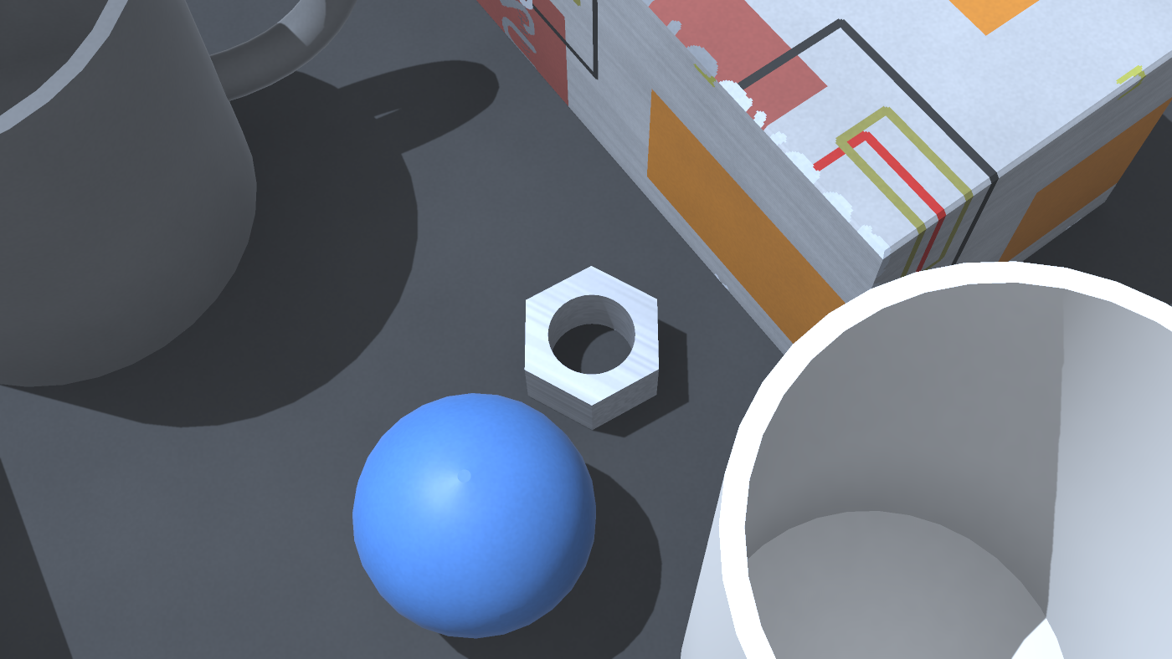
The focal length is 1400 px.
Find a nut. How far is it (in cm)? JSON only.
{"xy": [587, 308], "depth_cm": 27.9}
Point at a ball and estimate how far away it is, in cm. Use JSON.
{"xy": [474, 515], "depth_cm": 22.6}
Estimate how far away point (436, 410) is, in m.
0.239
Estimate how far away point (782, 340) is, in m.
0.278
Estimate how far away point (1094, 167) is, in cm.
26.4
